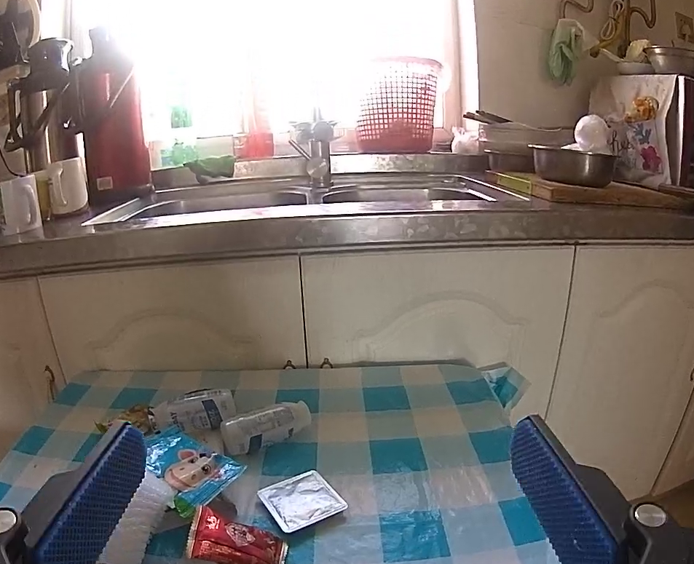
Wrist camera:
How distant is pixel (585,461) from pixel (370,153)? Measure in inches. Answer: 32.9 in
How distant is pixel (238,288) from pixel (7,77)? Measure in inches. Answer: 39.6 in
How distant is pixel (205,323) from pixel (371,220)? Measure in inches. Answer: 10.5 in
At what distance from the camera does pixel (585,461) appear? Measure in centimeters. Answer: 76.0 cm
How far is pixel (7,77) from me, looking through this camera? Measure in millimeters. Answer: 869 mm
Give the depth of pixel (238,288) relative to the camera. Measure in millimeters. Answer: 589 mm
